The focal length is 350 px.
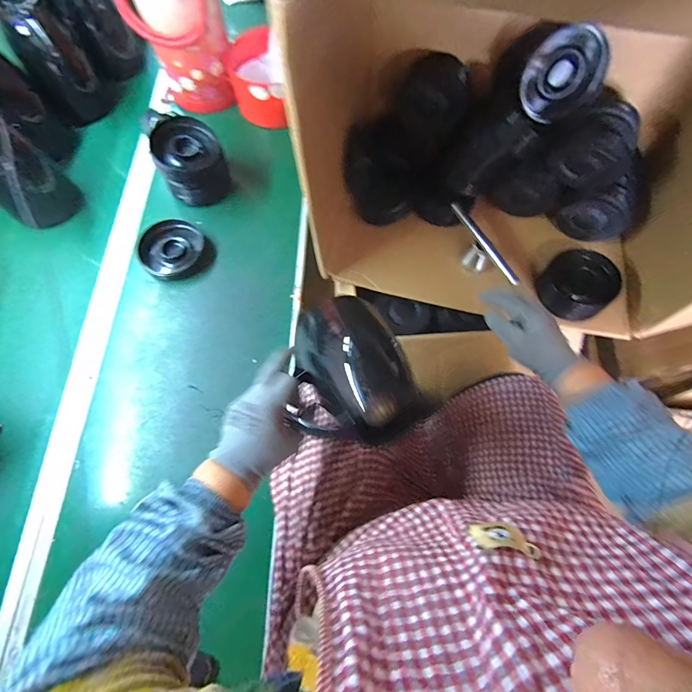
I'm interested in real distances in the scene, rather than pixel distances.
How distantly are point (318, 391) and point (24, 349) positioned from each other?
579mm

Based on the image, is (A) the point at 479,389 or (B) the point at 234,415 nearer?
(B) the point at 234,415

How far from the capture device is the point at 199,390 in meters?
0.61

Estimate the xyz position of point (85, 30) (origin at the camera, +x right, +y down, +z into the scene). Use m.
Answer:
(-0.559, -0.677, 0.760)

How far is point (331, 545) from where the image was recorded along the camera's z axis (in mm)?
427

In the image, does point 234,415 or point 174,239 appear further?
point 174,239

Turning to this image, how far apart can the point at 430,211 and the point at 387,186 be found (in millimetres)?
126

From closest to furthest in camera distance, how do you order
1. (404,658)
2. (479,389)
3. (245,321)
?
1. (404,658)
2. (479,389)
3. (245,321)

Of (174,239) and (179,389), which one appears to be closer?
(179,389)

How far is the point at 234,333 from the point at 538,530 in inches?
21.07

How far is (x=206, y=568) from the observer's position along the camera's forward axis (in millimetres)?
315

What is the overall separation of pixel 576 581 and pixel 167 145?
2.710 ft

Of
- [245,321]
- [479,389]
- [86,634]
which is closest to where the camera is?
[86,634]

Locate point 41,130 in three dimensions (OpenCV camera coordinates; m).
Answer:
(-0.615, -0.434, 0.713)

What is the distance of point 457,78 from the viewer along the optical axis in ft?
1.98

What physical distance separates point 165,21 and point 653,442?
1.01 meters

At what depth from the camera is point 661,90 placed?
0.61 meters

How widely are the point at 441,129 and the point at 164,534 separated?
74.1 centimetres

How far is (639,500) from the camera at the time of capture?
0.39m

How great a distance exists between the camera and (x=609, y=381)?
0.43 meters

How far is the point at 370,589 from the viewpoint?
0.26 metres

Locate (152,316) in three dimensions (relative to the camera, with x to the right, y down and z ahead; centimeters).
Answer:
(-35.0, -5.3, 64.2)

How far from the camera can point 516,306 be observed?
1.593ft
